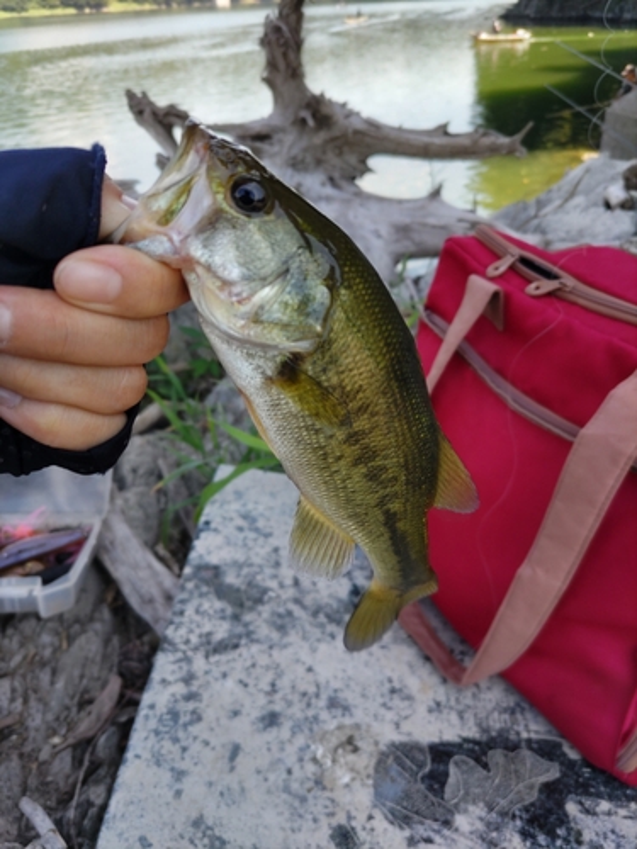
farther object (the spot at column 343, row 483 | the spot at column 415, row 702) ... spot at column 415, row 702
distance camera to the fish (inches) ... 11.8
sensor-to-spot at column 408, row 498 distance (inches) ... 13.0
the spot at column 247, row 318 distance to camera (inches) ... 11.5
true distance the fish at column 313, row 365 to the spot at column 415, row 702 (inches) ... 7.8
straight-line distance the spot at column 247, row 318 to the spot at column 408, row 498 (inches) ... 3.6
